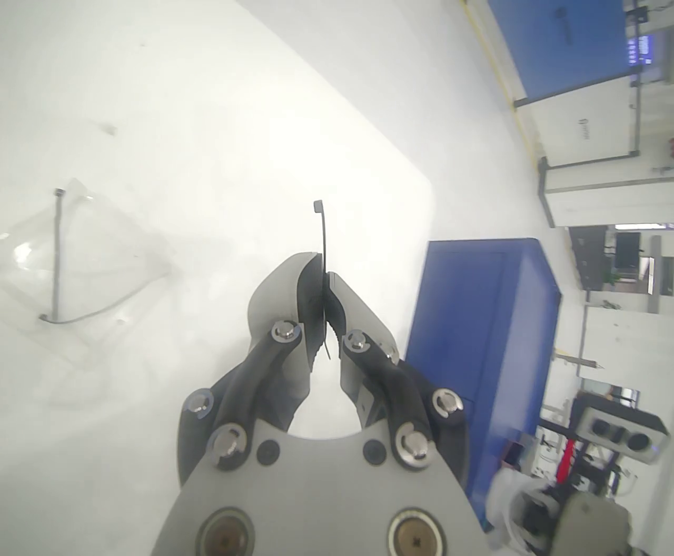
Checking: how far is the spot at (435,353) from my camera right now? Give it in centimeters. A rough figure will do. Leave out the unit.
49

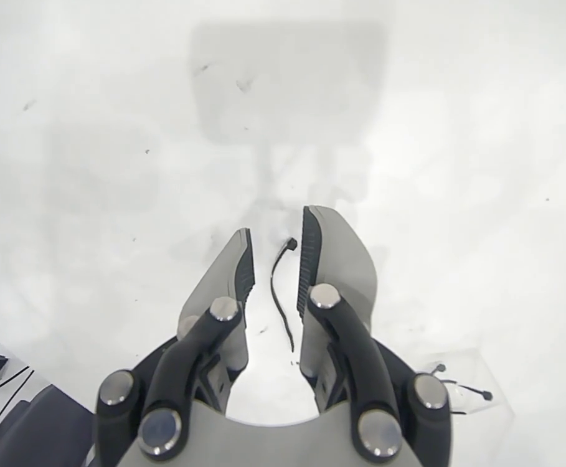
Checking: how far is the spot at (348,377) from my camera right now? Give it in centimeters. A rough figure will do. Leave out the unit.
7

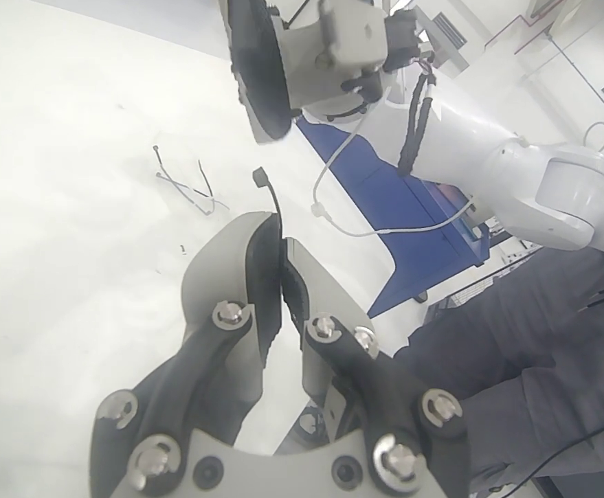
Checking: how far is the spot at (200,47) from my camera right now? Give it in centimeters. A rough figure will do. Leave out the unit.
240

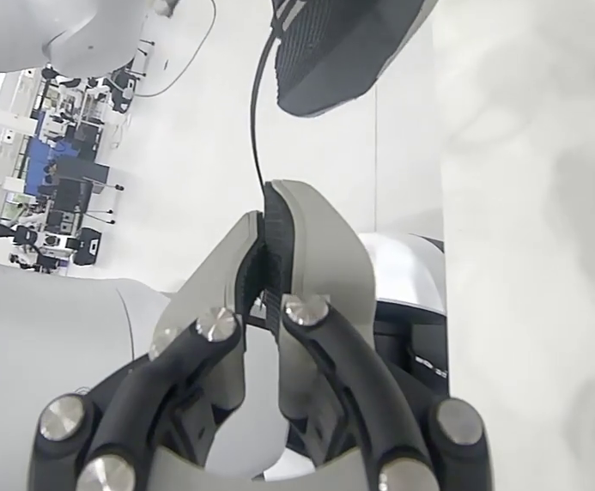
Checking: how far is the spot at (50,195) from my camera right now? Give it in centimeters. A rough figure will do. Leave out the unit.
388

